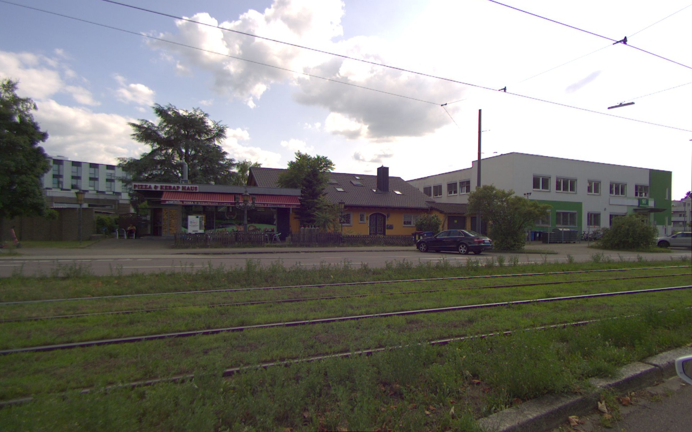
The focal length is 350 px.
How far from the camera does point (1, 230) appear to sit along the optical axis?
25.4 metres

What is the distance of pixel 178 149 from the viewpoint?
48747mm

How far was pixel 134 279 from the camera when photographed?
8.16m

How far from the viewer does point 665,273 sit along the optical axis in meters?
11.4

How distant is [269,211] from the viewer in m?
34.8

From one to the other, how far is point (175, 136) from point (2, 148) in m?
31.8

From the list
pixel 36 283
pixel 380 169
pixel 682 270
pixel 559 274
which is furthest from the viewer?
pixel 380 169

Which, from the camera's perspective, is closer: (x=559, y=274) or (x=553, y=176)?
(x=559, y=274)

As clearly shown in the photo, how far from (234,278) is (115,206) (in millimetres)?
52007

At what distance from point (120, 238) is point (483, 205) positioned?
25.5m

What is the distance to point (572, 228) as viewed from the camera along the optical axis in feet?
118

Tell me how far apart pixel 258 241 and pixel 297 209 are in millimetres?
6338

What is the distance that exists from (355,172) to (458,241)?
24137mm

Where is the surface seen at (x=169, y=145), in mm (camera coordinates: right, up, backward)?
(-27446, 10771, -54261)

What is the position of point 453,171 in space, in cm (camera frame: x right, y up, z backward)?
(1389, 598, -4716)

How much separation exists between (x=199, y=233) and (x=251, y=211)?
11.0 m

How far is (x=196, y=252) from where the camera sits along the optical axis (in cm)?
1805

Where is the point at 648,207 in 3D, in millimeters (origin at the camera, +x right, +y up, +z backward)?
(38873, 1419, -46004)

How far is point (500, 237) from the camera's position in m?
25.6

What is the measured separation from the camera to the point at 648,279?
32.5 ft

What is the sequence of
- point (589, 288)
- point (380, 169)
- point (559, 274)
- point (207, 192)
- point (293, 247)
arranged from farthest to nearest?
point (380, 169)
point (207, 192)
point (293, 247)
point (559, 274)
point (589, 288)

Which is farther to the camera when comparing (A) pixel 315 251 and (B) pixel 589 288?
(A) pixel 315 251

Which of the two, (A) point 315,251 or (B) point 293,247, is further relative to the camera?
(B) point 293,247
